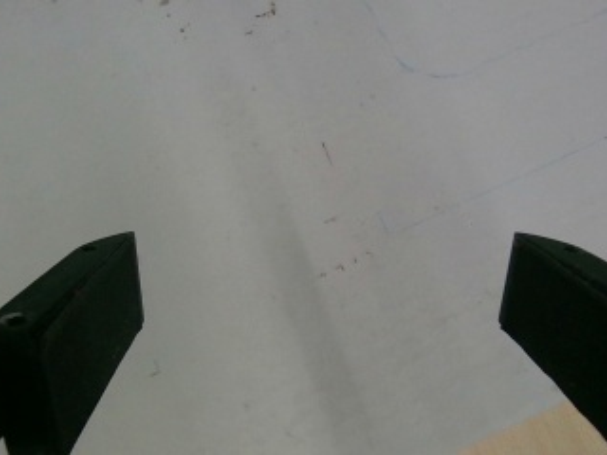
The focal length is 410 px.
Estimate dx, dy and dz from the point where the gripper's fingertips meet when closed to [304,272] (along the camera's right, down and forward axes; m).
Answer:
(-0.002, 0.016, 0.118)

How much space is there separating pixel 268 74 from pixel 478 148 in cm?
13.2

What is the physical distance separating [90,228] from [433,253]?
0.641 ft

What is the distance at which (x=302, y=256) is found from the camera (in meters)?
0.232

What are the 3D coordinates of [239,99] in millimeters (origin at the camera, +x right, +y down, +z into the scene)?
(-38, -76, 243)

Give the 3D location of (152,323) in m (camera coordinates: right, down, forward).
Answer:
(-0.084, 0.053, 0.223)

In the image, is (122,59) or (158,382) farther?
(122,59)

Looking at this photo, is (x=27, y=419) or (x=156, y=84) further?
(x=156, y=84)

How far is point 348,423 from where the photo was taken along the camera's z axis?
8.69 inches

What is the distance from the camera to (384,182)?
240 mm

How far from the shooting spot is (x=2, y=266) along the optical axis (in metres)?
0.222

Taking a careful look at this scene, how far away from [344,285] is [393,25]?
161 millimetres

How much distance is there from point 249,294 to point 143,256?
6.4 cm

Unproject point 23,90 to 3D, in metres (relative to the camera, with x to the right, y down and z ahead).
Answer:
(-0.168, -0.083, 0.237)

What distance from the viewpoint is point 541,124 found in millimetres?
251

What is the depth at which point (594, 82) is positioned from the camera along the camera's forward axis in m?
0.256

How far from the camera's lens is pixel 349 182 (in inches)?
9.42

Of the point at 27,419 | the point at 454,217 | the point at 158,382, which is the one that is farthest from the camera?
the point at 454,217

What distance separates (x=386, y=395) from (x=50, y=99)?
0.258 metres

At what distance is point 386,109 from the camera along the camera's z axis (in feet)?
0.810

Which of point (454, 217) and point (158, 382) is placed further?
point (454, 217)

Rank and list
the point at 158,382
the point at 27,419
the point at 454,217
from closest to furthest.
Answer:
the point at 27,419 < the point at 158,382 < the point at 454,217

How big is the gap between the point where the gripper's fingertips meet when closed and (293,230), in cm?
12.2

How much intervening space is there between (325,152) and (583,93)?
6.29 inches

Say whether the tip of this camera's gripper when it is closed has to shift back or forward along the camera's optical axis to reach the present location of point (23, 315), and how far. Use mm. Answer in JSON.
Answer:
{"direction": "back", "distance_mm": 52}

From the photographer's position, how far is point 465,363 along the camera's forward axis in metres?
0.228

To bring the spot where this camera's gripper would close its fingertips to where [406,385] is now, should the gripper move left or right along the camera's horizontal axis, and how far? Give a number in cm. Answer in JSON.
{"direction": "right", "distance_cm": 5.3}
